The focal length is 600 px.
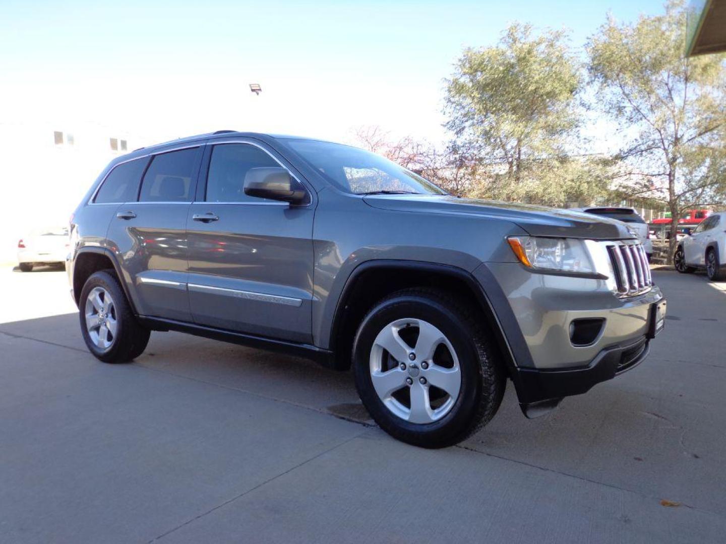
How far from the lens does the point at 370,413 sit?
3.59 meters

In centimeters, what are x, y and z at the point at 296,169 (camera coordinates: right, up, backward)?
(-44, 69, -404)

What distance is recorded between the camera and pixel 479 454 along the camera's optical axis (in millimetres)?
3355

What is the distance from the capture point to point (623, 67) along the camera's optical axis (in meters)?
17.7

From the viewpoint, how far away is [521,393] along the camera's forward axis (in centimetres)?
307

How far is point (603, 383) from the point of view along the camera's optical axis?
4719mm

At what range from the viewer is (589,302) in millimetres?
3059

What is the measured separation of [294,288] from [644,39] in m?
17.3

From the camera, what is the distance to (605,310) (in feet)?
10.1

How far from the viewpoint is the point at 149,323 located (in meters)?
5.04

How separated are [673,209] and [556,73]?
5.57 m

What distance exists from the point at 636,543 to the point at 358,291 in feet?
6.28

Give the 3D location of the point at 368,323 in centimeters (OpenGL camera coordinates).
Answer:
(3, -30, -350)

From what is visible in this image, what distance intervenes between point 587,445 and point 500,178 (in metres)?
17.4

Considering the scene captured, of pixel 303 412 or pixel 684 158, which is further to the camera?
pixel 684 158

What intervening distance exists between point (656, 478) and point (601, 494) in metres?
0.38

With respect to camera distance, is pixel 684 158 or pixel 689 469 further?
pixel 684 158

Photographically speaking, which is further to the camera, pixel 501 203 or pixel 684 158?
pixel 684 158

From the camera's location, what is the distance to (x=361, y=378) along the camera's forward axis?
3.56 meters

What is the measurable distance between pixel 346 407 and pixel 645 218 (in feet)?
79.3

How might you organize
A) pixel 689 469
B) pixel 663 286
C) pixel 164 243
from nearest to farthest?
pixel 689 469, pixel 164 243, pixel 663 286

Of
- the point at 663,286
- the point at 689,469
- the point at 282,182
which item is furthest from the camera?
the point at 663,286

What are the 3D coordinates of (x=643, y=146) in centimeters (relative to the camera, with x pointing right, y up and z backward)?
(828, 372, -1786)
